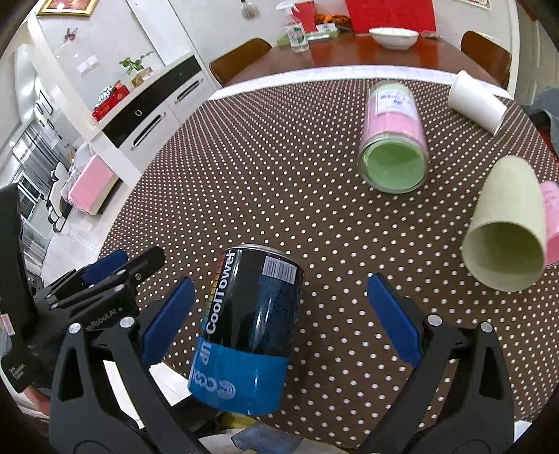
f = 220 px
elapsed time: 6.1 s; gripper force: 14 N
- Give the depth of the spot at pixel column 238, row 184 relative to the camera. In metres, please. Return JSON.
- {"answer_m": 0.276}
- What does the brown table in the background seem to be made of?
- It seems to be made of wood.
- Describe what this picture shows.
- A black gripper with blue-tipped fingers reaches toward a dark bottle on a brown polka-dot tablecloth, with several cup-like containers lying nearby and a room with a wooden table in the background.
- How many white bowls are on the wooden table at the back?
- There is one white bowl on the wooden table.
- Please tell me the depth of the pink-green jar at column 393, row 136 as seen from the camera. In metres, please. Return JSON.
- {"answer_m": 0.150}
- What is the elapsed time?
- The elapsed time is 6.1 s.
